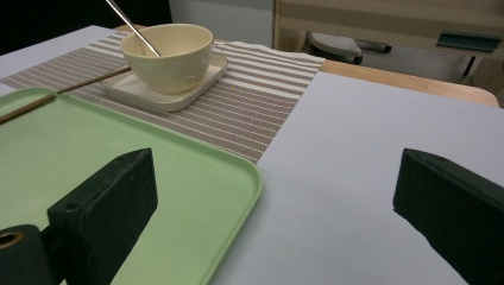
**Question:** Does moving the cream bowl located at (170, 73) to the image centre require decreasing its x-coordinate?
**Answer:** No

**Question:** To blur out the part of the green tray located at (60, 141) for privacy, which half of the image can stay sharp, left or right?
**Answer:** Right

